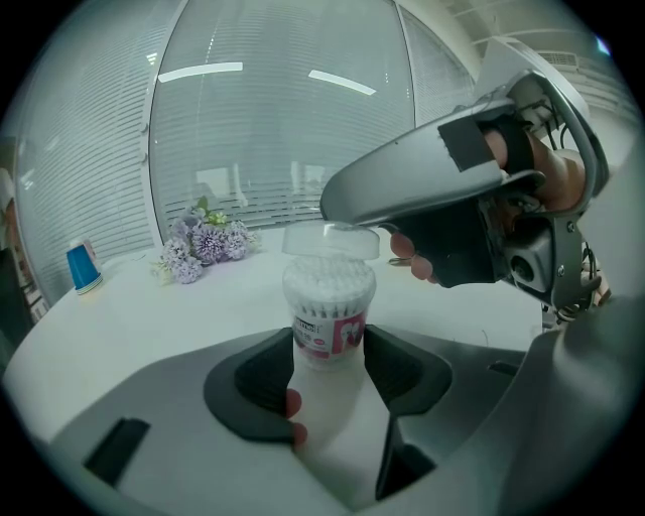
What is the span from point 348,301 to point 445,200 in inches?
2.21

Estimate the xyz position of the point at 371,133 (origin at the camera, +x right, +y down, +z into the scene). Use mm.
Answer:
(188, -489, 496)

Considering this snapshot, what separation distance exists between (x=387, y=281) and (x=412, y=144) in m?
0.190

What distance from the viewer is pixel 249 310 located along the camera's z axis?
0.153 meters

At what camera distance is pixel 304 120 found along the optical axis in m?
0.398

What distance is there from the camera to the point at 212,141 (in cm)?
32.2

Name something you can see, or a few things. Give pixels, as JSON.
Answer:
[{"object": "transparent lid", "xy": [331, 241]}]

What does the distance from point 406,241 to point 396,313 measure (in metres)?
0.104

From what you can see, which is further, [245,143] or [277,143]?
[277,143]

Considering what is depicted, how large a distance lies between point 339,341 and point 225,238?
10.21 inches

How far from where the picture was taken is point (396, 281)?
20.6 cm

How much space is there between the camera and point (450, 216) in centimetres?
6.9

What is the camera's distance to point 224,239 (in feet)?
0.788

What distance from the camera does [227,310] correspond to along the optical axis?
149mm

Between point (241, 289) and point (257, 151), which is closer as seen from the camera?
point (241, 289)

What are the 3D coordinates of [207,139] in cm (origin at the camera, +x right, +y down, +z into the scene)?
(-34.1, -34.0, 31.2)

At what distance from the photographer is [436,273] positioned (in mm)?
84

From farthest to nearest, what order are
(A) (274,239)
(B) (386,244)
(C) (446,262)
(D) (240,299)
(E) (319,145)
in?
(E) (319,145), (A) (274,239), (B) (386,244), (D) (240,299), (C) (446,262)
